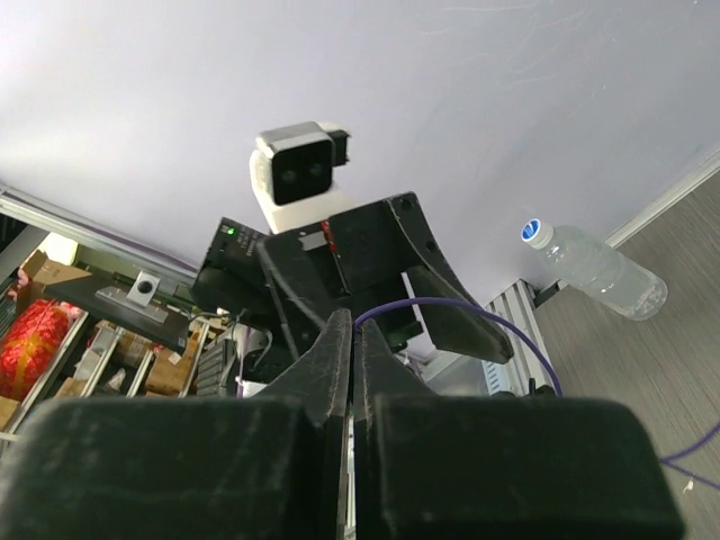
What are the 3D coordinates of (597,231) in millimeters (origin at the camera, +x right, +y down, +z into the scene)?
(390, -63, 721)

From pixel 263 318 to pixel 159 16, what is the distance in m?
0.403

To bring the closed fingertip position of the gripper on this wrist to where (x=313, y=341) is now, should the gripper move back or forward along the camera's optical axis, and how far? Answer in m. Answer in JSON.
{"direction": "forward", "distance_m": 0.100}

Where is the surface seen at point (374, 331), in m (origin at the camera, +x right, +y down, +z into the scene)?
(0.003, 0.017, 0.121)

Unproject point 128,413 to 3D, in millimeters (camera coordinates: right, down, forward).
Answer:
(-18, 11, 34)

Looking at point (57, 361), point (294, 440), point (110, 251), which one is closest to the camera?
point (294, 440)

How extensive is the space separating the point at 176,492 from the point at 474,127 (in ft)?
2.083

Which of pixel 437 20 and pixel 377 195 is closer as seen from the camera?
pixel 437 20

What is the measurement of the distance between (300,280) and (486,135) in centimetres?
47.2

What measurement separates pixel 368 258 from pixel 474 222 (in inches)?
19.17

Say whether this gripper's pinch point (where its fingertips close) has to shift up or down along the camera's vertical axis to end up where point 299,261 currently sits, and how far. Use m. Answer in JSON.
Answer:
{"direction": "up", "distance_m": 0.022}

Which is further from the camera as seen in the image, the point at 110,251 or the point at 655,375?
the point at 110,251

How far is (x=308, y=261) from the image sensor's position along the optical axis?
244mm

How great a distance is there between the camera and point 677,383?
499mm

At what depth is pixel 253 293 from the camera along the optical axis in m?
0.338

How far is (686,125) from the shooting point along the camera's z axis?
0.595 meters

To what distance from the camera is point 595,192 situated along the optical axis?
67.1 centimetres

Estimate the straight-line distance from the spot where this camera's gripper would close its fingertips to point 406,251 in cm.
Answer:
12.6

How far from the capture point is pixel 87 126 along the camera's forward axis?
60.7 cm

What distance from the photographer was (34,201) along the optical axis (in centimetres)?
68.7

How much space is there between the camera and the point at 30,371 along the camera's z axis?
2959 millimetres

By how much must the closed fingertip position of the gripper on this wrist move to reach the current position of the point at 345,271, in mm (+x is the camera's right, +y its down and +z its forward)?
(-6, -17, 109)

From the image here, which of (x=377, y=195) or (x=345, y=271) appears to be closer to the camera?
(x=345, y=271)

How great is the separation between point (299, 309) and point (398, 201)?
0.092 m

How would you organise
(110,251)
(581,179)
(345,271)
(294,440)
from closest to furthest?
(294,440), (345,271), (581,179), (110,251)

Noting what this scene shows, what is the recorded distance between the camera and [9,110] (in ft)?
1.939

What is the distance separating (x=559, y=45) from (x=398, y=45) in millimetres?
196
